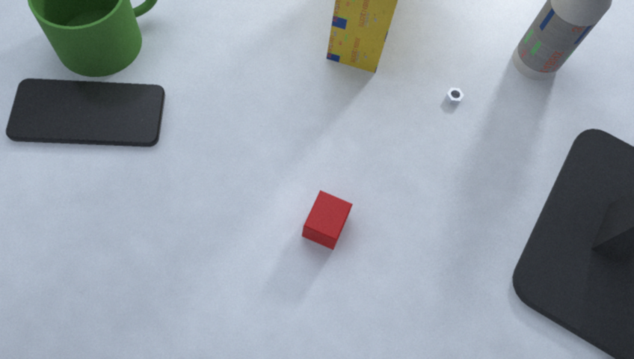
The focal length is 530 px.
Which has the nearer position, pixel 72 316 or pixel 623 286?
pixel 72 316

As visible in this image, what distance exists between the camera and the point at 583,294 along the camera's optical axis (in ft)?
1.64

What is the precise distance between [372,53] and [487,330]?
0.977 feet

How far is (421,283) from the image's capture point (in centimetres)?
50.2

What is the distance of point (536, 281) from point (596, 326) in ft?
0.21

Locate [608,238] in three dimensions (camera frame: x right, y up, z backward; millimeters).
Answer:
(269, -54, -494)

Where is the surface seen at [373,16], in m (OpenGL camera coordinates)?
(0.054, 0.158, -0.516)

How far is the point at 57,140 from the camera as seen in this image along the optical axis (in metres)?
0.52

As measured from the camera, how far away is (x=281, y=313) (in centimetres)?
48.0

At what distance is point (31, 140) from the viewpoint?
20.62 inches

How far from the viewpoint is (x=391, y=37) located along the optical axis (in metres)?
0.62

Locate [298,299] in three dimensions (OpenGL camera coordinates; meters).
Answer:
(-0.017, -0.109, -0.486)

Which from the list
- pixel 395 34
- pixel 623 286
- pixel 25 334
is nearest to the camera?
pixel 25 334

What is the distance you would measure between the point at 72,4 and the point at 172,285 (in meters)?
0.32

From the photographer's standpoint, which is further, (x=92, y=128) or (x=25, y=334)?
(x=92, y=128)

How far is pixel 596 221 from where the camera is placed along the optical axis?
0.53m

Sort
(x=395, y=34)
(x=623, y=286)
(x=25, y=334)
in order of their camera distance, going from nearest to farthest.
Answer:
(x=25, y=334), (x=623, y=286), (x=395, y=34)

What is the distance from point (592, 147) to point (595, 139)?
0.038ft

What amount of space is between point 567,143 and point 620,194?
0.242 ft

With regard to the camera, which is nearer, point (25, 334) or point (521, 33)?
point (25, 334)

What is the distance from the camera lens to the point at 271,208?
52.0 cm

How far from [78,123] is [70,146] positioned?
0.077 ft

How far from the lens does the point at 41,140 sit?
1.718 ft
